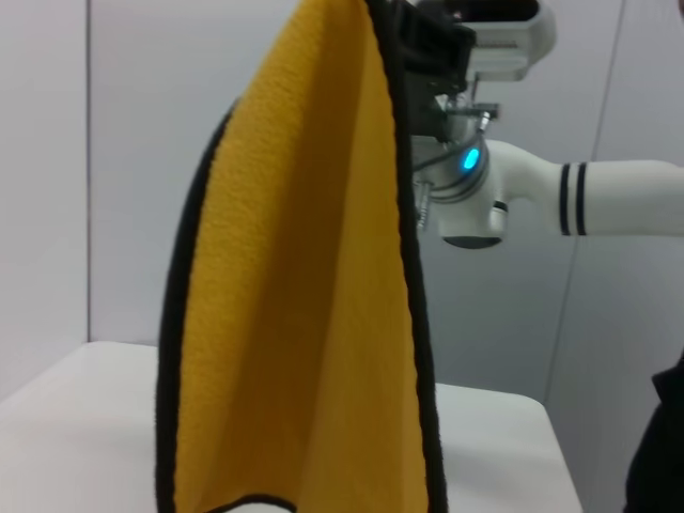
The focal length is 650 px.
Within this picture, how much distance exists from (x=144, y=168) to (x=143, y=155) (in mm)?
15

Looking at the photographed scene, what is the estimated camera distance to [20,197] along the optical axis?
0.66 metres

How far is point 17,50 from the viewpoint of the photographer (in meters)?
0.62

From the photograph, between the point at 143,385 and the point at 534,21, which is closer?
the point at 534,21

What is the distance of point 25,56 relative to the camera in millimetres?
635

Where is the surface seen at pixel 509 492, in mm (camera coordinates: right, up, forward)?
(153, -204, 575)

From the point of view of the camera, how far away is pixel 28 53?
63.8 cm

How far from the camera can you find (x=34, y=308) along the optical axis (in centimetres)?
71.2

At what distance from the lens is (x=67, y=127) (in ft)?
2.35

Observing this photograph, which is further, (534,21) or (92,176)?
(92,176)

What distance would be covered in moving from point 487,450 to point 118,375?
42.6 cm

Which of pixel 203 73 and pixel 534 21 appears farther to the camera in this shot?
pixel 203 73

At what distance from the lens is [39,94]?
66.4cm

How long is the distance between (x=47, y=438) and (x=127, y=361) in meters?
0.19

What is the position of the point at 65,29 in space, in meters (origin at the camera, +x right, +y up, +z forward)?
(-0.281, 0.240, 0.686)

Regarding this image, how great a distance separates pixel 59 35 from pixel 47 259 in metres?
0.24

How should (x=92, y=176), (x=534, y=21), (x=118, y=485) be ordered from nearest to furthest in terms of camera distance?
1. (x=534, y=21)
2. (x=118, y=485)
3. (x=92, y=176)

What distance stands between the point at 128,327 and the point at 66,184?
0.664 ft

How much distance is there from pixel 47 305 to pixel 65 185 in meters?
0.14

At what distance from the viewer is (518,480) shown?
0.59 metres

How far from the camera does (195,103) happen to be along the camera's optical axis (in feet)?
2.45

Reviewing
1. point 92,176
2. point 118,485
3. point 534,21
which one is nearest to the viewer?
point 534,21

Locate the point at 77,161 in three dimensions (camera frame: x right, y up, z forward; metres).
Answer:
(-0.291, 0.111, 0.743)
